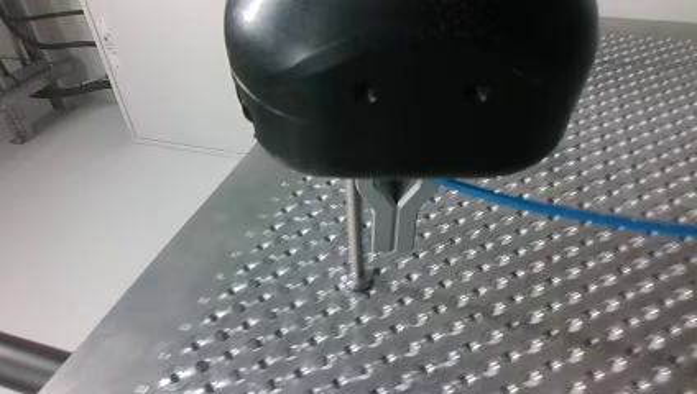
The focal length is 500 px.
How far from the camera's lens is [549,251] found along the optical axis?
0.31 metres

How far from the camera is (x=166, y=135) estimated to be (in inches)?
66.20

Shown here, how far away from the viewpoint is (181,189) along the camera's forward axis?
1531mm

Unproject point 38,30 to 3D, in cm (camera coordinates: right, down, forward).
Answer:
(-110.7, -62.7, 176.4)

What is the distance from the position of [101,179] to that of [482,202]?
152.1 cm

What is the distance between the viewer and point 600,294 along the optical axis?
28.6 cm

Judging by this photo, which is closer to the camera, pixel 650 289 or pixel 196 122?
pixel 650 289

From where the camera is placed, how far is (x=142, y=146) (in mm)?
1725

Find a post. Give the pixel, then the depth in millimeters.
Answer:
[354, 229], 272 millimeters

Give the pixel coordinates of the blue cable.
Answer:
(559, 212)

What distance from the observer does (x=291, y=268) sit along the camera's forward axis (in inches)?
12.28

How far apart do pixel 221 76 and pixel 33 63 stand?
854mm

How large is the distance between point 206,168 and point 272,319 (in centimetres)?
141.1

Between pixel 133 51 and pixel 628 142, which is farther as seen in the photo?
pixel 133 51

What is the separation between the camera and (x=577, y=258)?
12.12 inches

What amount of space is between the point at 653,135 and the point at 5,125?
2.06m

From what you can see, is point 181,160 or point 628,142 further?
point 181,160

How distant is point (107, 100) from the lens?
1.96 metres

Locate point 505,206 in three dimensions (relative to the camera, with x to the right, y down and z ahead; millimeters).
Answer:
(107, -1, 349)
